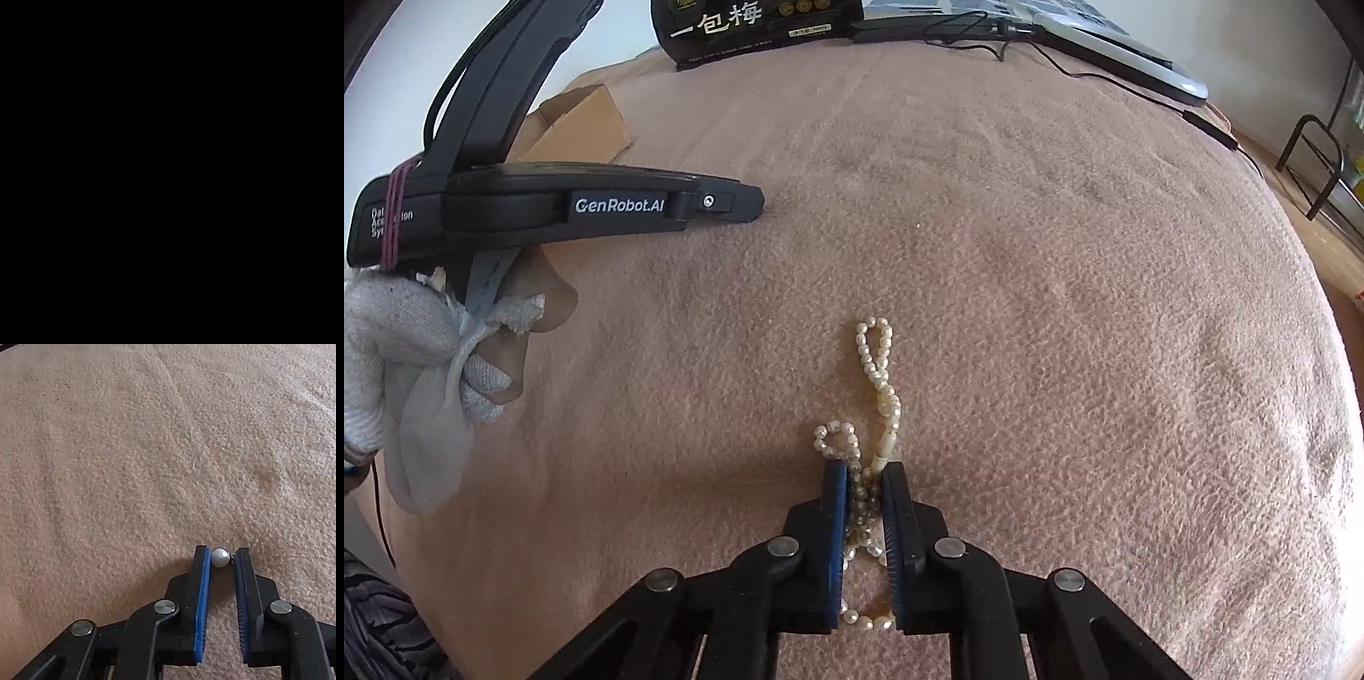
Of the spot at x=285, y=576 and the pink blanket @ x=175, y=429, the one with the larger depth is the pink blanket @ x=175, y=429.
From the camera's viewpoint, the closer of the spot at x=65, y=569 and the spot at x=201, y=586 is the spot at x=201, y=586.
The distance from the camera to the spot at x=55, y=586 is 120 millimeters.
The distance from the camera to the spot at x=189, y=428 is 161 millimeters.
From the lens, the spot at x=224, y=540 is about 128 millimeters away.
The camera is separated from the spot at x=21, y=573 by 123 millimeters.
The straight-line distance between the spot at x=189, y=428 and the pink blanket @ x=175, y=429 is 9 millimeters.
